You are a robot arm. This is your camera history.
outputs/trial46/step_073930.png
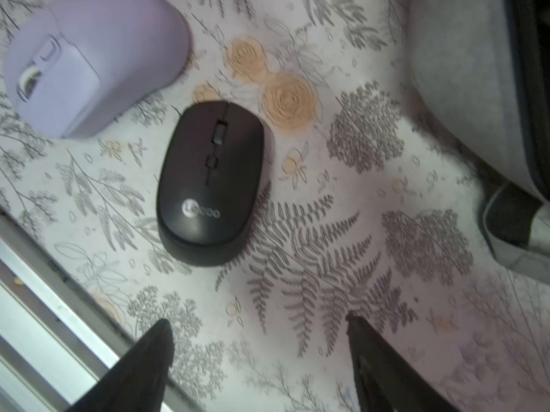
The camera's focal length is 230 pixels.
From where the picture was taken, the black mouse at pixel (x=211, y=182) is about 130 mm away.
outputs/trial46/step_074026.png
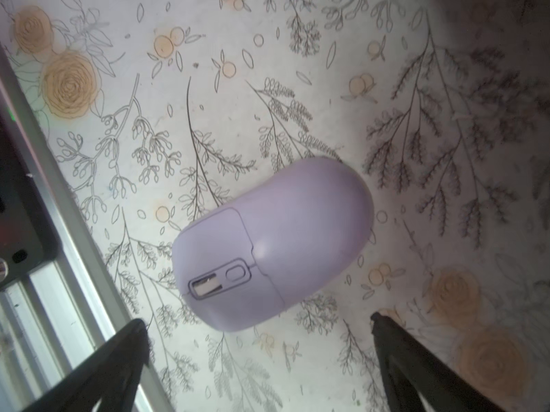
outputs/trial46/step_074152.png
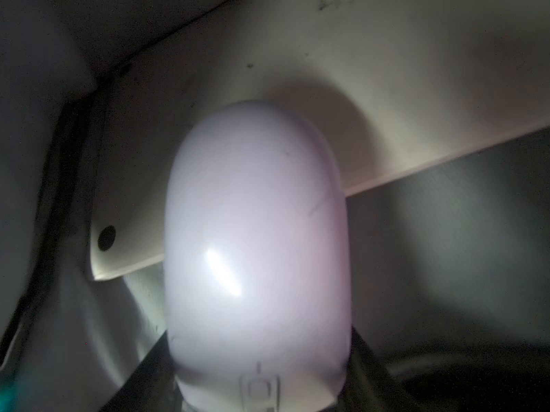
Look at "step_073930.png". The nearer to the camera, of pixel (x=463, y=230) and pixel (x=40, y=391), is pixel (x=40, y=391).
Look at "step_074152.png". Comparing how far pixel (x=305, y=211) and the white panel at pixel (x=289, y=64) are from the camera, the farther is the white panel at pixel (x=289, y=64).
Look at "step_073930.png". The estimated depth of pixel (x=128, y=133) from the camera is 150 mm.
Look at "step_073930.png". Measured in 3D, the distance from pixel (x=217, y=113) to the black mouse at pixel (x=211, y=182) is 45 mm.
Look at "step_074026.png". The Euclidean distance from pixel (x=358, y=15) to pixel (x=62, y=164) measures 196 mm.
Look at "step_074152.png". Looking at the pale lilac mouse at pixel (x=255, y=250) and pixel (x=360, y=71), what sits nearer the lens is the pale lilac mouse at pixel (x=255, y=250).
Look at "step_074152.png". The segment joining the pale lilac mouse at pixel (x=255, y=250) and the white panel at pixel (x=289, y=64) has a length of 85 mm.
